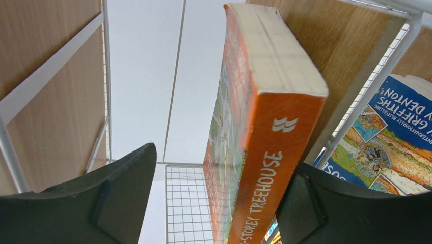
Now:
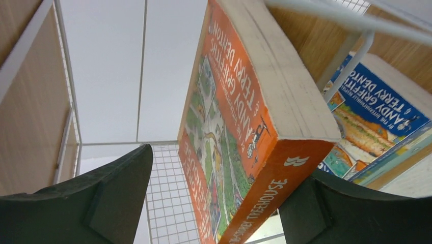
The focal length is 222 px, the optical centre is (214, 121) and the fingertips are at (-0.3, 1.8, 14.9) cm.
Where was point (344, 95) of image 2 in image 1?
[386, 119]
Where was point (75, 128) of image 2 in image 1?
[107, 143]
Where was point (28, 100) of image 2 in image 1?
[66, 98]
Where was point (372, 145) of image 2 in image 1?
[426, 176]
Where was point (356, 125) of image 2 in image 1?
[403, 153]
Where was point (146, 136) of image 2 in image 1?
[173, 157]
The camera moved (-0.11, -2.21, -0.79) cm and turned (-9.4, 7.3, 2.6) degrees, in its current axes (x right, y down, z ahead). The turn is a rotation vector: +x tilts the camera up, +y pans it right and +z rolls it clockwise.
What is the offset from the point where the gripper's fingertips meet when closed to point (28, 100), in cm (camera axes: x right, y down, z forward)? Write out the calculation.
Same point in image 1: (66, 98)
Lens distortion: small
With the camera's turn undone = (66, 98) rotated by (9.4, -7.3, -2.6) degrees = (13, 64)
Disparity in y = 64 - 100 = -36 px
Pixels from centre = 64 - 121 = -57 px
Depth = (focal length · move down - pixels from centre · move ahead) / disparity = (222 · (-2.21) - (-57) · (-0.79)) / (-36) = (-490.62 - 45.03) / (-36) = -535.65 / (-36) = 14.9 cm
Right of the camera ≈ -12.7 cm
Down from the camera ≈ -1.4 cm
From the fingertips = (right, down, depth) - fingertips = (-12.7, -1.4, 14.9) - (-0.3, 1.8, 14.9) = (-12.4, -3.2, 0.0) cm
Would closing now pinch that exact spot? no
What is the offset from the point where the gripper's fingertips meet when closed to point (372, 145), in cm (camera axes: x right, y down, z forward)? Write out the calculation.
Same point in image 1: (426, 176)
Lens distortion: small
With the camera's turn undone = (426, 176) rotated by (9.4, -7.3, -2.6) degrees = (375, 127)
Disparity in y = 127 - 145 = -18 px
Pixels from centre = 127 - 121 = 6 px
Depth = (focal length · move down - pixels from centre · move ahead) / disparity = (222 · (-2.21) - 6 · (-0.79)) / (-18) = (-490.62 - (-4.74)) / (-18) = -485.88 / (-18) = 27.0 cm
Right of the camera ≈ 19.5 cm
Down from the camera ≈ 3.0 cm
From the fingertips = (right, down, depth) - fingertips = (19.5, 3.0, 27.0) - (-0.3, 1.8, 14.9) = (19.8, 1.2, 12.1) cm
Would closing now pinch that exact spot? no
